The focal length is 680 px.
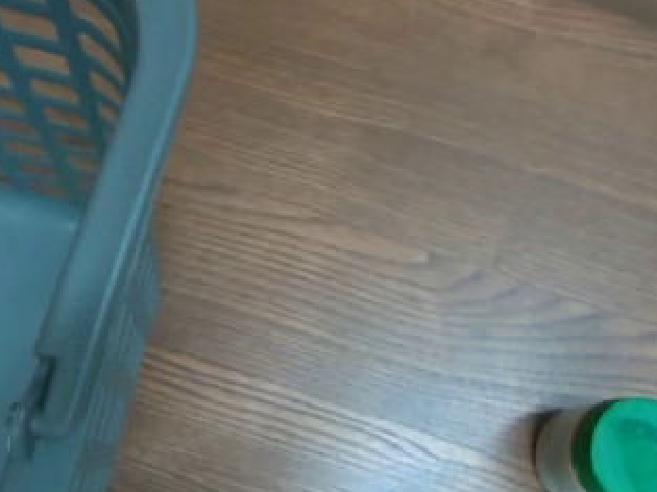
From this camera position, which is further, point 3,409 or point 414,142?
point 414,142

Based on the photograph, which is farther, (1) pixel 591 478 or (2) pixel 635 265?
(2) pixel 635 265

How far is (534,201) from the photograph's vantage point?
505mm

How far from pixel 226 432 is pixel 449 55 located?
1.086 ft

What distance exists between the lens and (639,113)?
537 mm

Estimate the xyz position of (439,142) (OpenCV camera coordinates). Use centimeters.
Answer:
(8.3, -7.7, 51.3)

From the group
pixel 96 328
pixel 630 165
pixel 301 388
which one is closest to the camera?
pixel 96 328

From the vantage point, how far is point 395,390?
0.45 metres

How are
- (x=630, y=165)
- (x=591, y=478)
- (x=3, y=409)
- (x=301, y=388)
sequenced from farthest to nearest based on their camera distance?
(x=630, y=165), (x=301, y=388), (x=3, y=409), (x=591, y=478)

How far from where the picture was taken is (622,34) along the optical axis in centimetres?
55.9

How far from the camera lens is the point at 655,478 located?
0.36 metres

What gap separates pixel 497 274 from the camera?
1.588ft

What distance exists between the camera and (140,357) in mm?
409

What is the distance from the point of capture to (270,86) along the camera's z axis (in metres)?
0.52

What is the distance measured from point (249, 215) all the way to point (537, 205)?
212 mm

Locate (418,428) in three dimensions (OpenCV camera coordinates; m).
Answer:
(0.060, 0.122, 0.446)

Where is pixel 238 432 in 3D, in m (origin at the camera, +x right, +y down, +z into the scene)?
(-0.058, 0.121, 0.435)

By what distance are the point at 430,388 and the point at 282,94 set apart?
0.24 m

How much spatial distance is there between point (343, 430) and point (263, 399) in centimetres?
5.6

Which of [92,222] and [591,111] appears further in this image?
[591,111]

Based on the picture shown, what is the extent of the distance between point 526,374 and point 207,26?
0.35 metres

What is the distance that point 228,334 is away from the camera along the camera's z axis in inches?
17.87

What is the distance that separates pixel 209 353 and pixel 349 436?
107 mm
